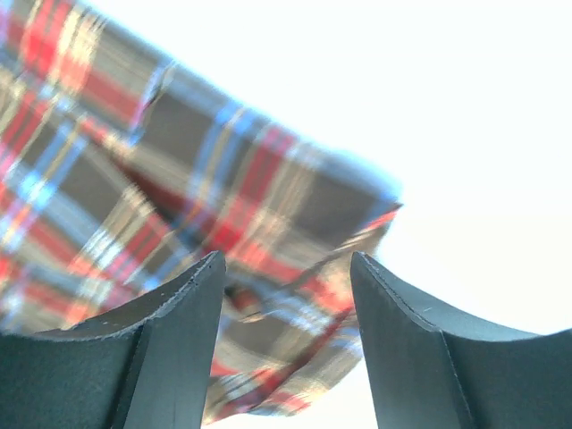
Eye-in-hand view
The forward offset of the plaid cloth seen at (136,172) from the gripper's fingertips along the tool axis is 10.0 centimeters.
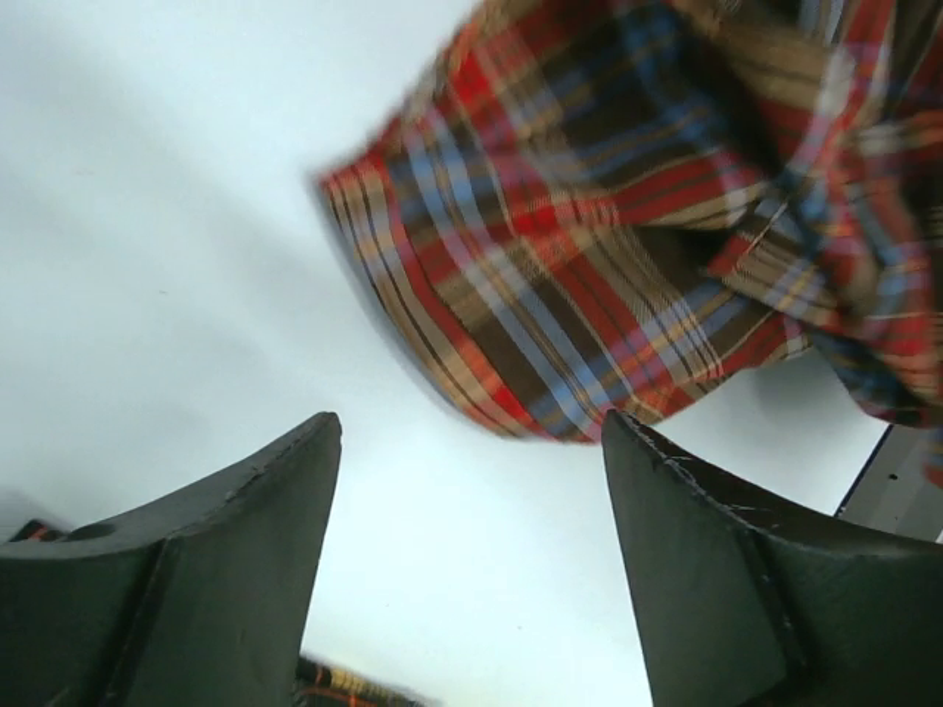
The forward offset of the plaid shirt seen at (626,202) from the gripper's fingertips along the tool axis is 11.6 centimeters.
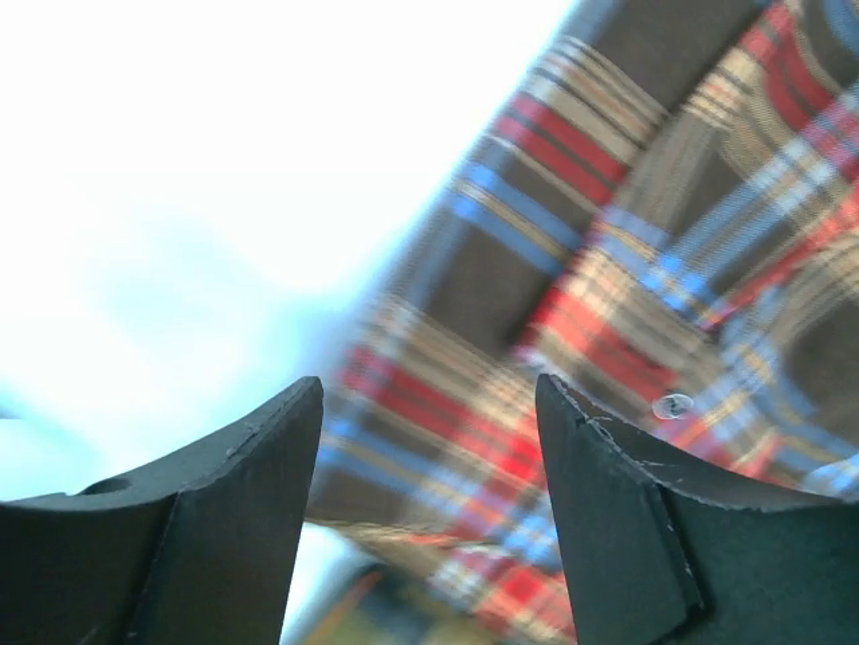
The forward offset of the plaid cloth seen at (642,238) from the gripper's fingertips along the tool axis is 8.2 centimeters.
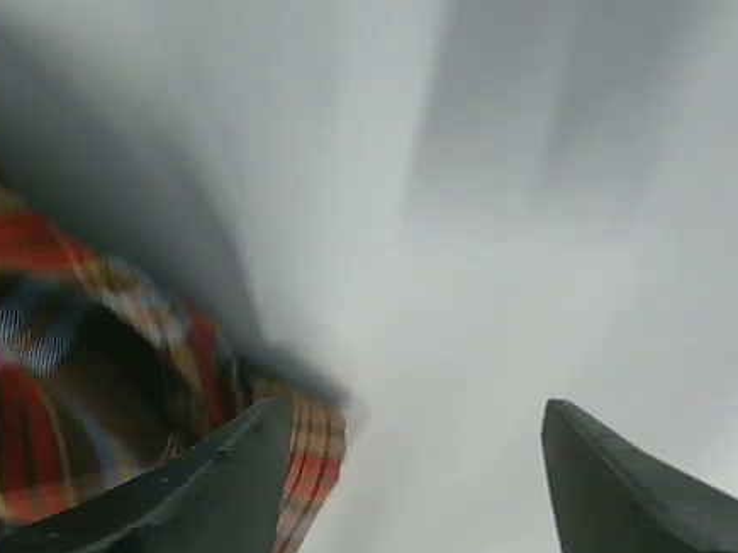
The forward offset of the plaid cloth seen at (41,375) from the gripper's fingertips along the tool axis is 3.8 centimeters.
